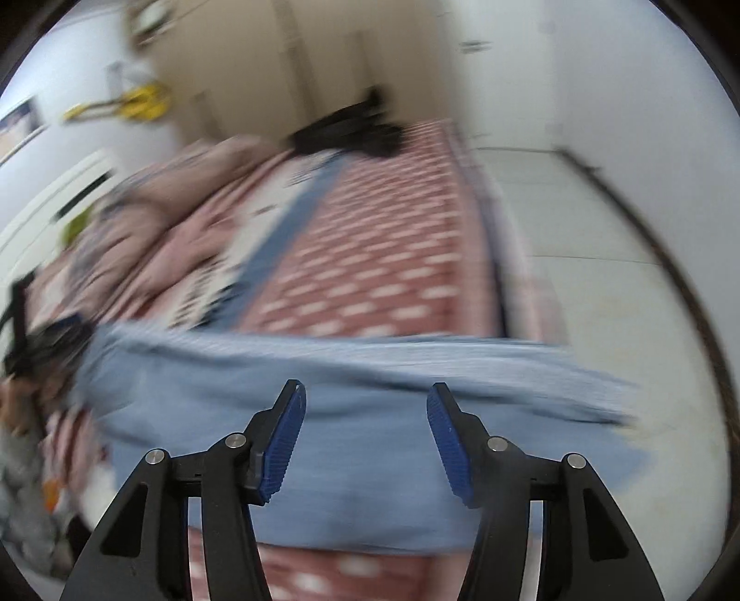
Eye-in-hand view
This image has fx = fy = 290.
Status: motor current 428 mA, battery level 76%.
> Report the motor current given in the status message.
428 mA
> depth from camera for point (395, 482)
Answer in m. No need to be exact. Just the number.
0.18
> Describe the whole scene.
A gripper is in a bedroom, in front of a bed with a patterned red and white cover and rumpled pinkish bedding. A pair of light blue jeans is laid across the near part of the bed, and a dark item lies at the far end. There are beige cabinets and a white door in the background, with a pale floor along the right side.
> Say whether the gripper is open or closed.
The gripper is open.
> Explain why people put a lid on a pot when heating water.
A lid traps heat and steam, so the water boils faster.
> Which has the larger distance to the camera, point (446, 187) or the jeans at (370, 490)?
point (446, 187)
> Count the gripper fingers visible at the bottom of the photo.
There are two gripper fingers.
> I need to know: is point (283, 262) nearer the camera than point (537, 193) is? (yes/no)
yes
> Are the camera and point (333, 271) less than 0.2 meters apart? (yes/no)
no
